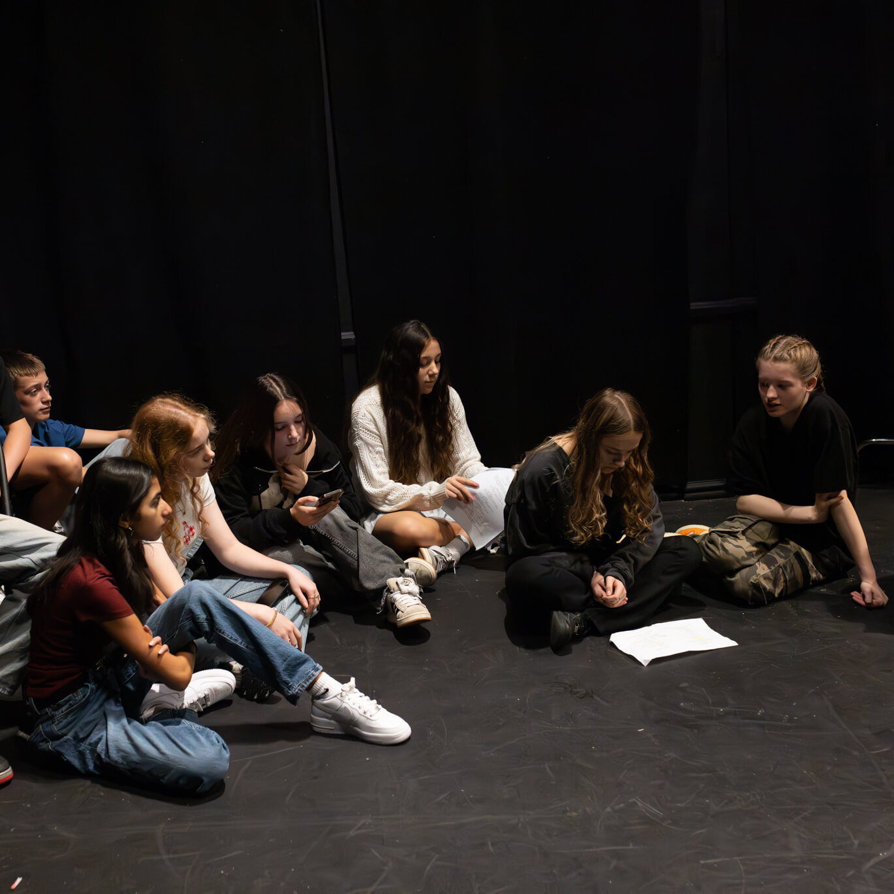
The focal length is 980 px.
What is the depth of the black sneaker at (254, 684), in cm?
281.1
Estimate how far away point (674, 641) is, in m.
2.990
